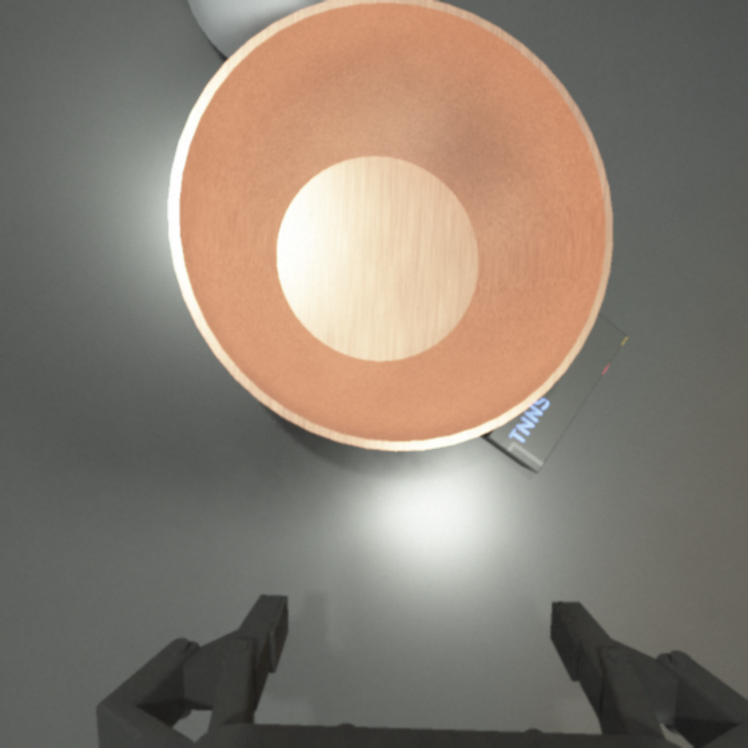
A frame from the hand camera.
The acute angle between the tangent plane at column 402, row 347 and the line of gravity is 90 deg.
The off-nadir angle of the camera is 9 deg.
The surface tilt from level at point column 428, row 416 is 66 deg.
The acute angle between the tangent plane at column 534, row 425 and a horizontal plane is 0 deg.
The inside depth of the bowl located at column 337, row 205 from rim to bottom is 53 millimetres.
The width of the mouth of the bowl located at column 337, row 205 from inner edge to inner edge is 147 millimetres.
